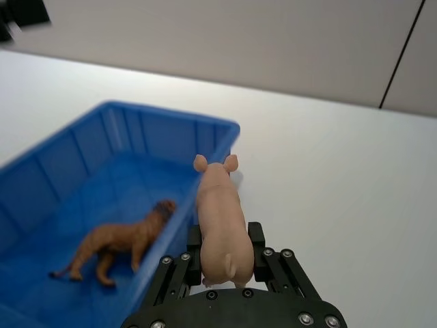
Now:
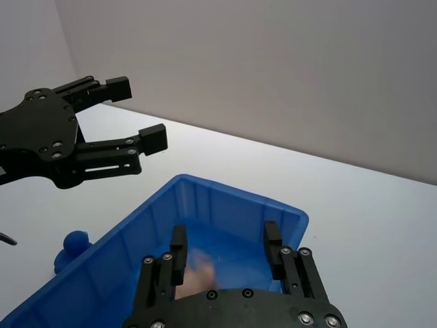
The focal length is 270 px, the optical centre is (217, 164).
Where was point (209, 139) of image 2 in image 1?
[149, 81]
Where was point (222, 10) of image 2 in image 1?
out of view
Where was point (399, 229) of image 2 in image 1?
[333, 142]
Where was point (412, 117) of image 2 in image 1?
[344, 36]
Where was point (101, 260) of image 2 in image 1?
[14, 187]
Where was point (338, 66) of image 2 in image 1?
out of view
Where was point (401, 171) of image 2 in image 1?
[338, 95]
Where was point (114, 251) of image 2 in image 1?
[31, 178]
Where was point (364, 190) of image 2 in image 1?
[303, 113]
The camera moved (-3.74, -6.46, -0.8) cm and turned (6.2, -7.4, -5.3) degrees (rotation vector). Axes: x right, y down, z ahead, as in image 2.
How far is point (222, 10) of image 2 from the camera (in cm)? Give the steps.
Match in image 1: out of view, so can't triangulate
Depth by eye ≈ 51.6 cm
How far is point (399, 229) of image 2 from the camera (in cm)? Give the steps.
Match in image 1: (333, 142)
Lens distortion: small
Corrected for the turn = (333, 142) rotated by (-6.2, 7.4, 5.3) degrees = (377, 184)
Parallax in y = 184 − 229 = -45 px
Pixels from centre = 184 − 164 = 20 px
Depth = (focal length × move down − pixels from centre × move ahead) / parallax = (270 × (-6.46) − 20 × (-0.8)) / (-45) = (-1744.2 − (-16)) / (-45) = -1728.2 / (-45) = 38.4 cm
